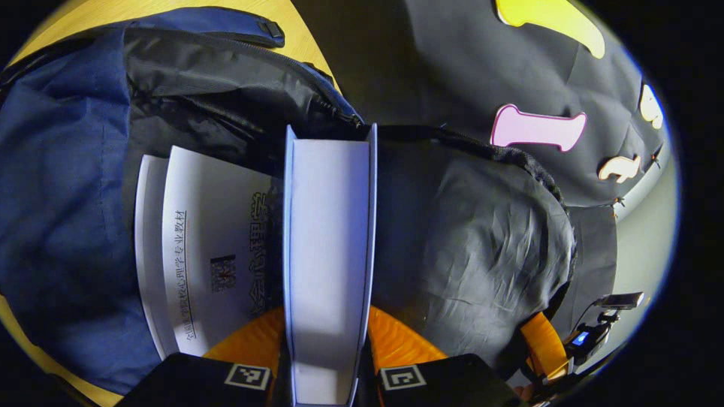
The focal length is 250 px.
Point [382, 73] has a depth from the camera of 39.4 centimetres.
The distance between the lens and point [359, 67] is 38.3 centimetres.
The 3D distance between point [230, 351] and point [460, 45] comes to 50.0 centimetres.
Given point [230, 351] and point [460, 45], the farther one from the lens is point [460, 45].
Measured from the camera, point [484, 138] is 51.8 centimetres away.
